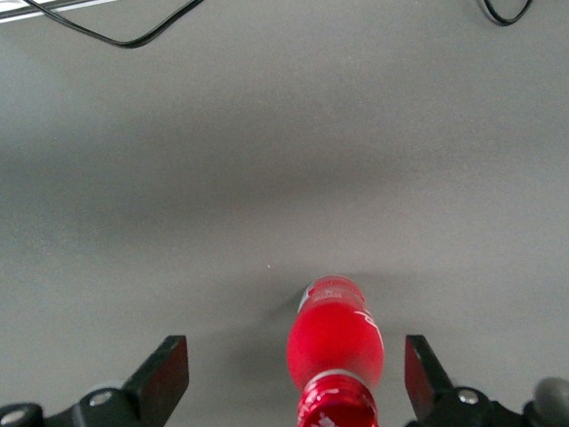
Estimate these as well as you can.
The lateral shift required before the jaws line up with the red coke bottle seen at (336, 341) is 1.9 centimetres right.
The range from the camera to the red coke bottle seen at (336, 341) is 17.1 centimetres.
